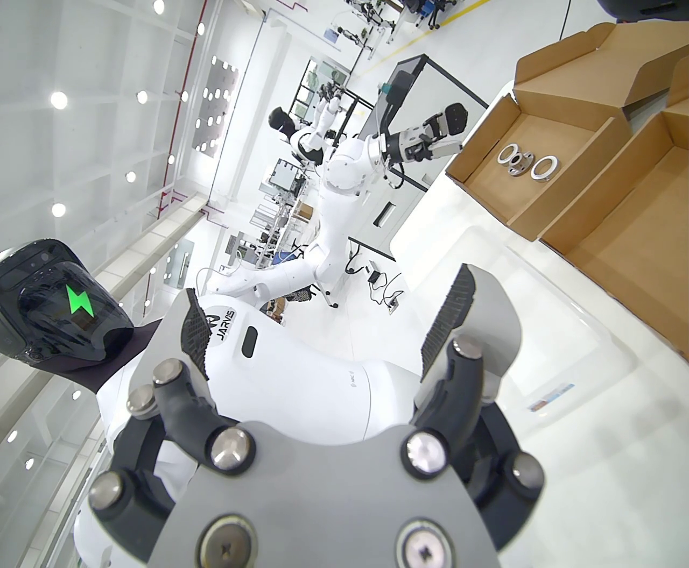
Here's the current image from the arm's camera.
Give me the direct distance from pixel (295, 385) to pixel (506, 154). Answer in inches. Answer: It's about 27.1 inches.
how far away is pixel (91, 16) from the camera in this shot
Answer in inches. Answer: Approximately 95.3 inches.
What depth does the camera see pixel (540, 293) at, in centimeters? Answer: Roughly 40.5 centimeters from the viewpoint.
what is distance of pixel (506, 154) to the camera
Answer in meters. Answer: Approximately 0.582 meters.
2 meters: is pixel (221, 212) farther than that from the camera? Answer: yes
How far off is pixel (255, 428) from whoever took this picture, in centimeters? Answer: Roughly 6.0 centimeters from the viewpoint.
